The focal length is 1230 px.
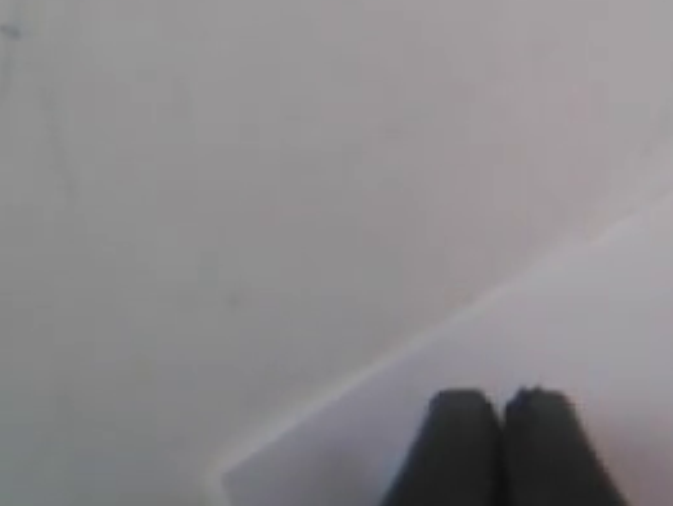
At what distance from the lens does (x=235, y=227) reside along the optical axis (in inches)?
4.10

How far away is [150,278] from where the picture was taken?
10.1 cm

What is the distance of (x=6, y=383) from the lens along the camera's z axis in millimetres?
95

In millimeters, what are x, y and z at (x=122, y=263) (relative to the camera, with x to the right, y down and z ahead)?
(-17, 1, 99)

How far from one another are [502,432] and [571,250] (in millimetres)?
25

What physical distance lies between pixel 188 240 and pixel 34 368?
0.60 inches

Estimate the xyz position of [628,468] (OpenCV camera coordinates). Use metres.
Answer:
(0.030, 0.022, 0.127)

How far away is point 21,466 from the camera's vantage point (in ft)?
0.315

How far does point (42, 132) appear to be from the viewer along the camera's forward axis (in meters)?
0.096

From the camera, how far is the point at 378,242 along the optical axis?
111 millimetres

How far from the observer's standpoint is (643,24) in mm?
128

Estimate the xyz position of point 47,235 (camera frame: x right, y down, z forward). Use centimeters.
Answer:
(-2.2, -0.2, 9.6)

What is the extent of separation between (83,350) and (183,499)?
0.58 inches

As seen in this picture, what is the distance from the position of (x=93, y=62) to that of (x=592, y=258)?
0.054 meters

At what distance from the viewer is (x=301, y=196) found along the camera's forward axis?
0.107m

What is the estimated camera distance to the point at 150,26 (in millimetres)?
100

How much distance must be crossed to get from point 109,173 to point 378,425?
33 millimetres
